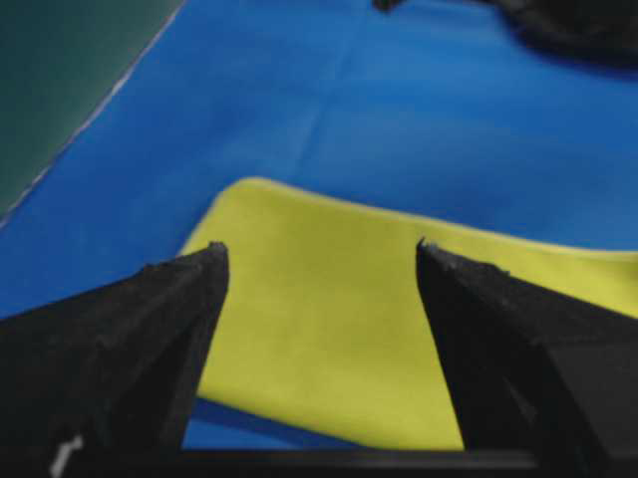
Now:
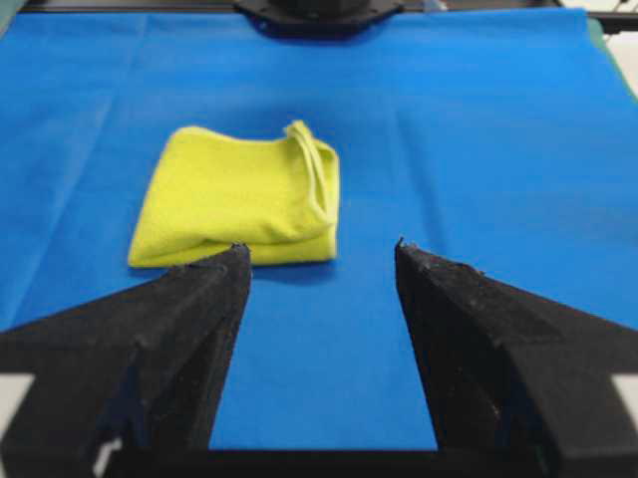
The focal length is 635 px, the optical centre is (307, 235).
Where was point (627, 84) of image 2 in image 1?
out of view
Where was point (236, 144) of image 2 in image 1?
hidden
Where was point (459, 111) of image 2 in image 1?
out of view
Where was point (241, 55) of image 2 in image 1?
[488, 77]
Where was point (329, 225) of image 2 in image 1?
out of view
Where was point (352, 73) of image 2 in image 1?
out of view
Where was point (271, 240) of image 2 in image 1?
out of view
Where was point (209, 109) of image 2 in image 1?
[440, 167]
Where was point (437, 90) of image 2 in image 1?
out of view
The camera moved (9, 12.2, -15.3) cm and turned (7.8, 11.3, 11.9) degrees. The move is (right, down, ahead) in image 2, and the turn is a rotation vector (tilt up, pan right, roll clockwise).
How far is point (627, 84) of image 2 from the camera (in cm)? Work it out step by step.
Same point in image 1: out of view, so can't triangulate
Depth: about 64.0 cm
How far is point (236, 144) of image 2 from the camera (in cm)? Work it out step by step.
Same point in image 1: hidden, so can't triangulate
Depth: about 52.5 cm
